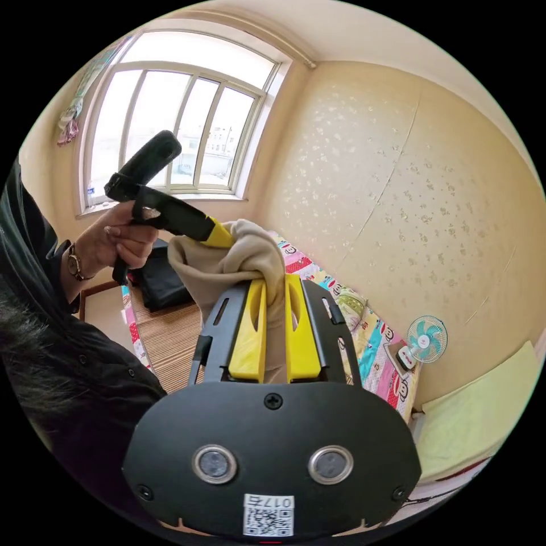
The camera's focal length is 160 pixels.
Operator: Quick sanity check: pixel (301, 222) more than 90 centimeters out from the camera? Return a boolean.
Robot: true
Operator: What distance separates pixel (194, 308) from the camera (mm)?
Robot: roughly 911 millimeters
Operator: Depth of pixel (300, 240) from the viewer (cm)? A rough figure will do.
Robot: roughly 212 centimeters
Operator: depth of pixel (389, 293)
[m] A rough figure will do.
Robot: roughly 1.43 meters
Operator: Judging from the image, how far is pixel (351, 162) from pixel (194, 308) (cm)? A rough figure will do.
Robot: roughly 204 centimeters
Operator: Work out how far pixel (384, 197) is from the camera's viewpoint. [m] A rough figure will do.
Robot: roughly 1.24 meters
